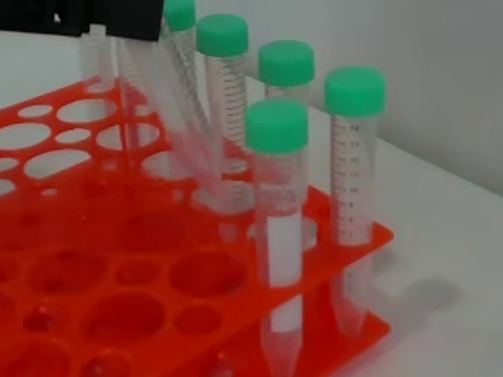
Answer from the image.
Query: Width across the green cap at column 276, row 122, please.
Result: around 0.8in
